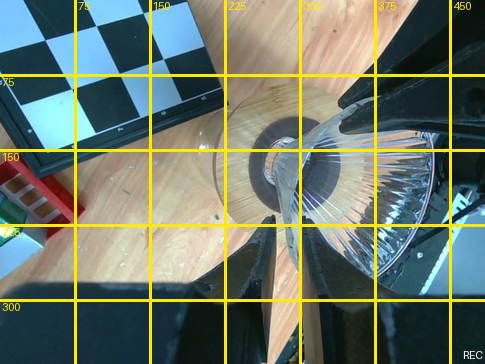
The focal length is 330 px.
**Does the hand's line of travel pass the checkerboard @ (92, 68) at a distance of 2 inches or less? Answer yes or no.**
No

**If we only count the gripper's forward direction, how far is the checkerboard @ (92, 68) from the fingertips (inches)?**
5.6 inches

